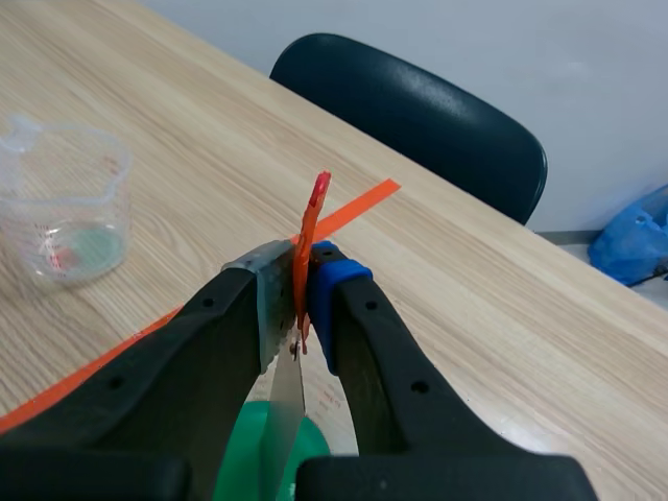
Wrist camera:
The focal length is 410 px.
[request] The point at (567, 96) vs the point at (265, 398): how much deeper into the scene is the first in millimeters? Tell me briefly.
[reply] The point at (567, 96) is 880 mm farther back.
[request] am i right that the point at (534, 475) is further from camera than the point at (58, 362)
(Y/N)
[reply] N
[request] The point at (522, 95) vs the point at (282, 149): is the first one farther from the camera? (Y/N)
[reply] Y
